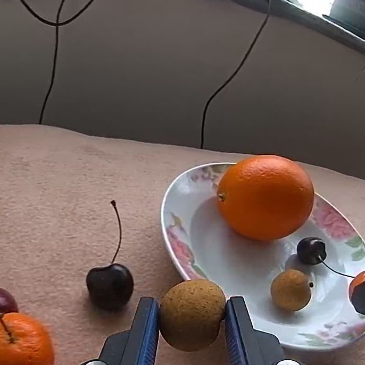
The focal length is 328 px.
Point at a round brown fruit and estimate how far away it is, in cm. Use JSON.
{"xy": [192, 315], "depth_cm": 11.0}
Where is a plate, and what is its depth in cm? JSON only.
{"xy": [177, 242], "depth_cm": 20.1}
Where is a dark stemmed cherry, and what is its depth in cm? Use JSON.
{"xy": [110, 285], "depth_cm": 17.2}
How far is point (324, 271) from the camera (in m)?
0.249
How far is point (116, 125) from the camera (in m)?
0.448
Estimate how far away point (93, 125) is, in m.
0.439
